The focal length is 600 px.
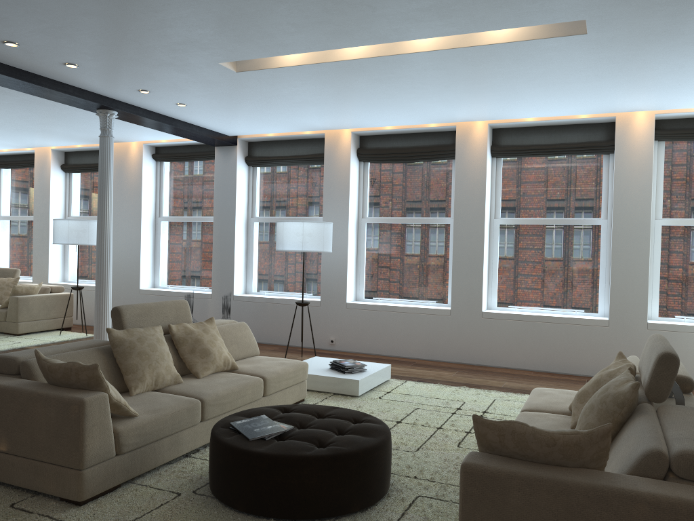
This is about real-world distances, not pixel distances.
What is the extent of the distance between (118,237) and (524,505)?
349 inches

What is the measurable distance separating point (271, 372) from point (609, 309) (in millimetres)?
4152

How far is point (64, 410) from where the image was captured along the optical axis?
3.15m

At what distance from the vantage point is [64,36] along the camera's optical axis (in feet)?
15.4

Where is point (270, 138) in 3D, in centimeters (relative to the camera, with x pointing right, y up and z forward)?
(-113, 179, 884)

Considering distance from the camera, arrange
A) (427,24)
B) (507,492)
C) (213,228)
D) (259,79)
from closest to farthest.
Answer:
(507,492) < (427,24) < (259,79) < (213,228)

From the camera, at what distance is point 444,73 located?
17.7 feet

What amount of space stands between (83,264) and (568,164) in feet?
26.7

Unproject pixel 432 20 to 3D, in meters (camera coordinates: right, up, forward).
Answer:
(0.59, 1.66, 4.17)

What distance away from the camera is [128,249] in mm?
9741

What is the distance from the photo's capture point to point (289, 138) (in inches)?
346

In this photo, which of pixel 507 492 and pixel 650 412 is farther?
pixel 650 412

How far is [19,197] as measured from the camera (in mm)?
11271

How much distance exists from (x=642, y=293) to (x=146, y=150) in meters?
7.49

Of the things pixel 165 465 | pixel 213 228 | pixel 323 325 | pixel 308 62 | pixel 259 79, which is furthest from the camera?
pixel 213 228

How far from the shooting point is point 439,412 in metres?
5.18

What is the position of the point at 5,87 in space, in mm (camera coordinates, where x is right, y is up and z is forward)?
(-3587, 1813, 6318)

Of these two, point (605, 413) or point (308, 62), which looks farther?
point (308, 62)

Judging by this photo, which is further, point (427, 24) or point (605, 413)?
point (427, 24)

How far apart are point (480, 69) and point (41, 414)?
4.25 meters

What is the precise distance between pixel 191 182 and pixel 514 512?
330 inches

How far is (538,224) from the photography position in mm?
7521

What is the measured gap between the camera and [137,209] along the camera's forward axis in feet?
31.7
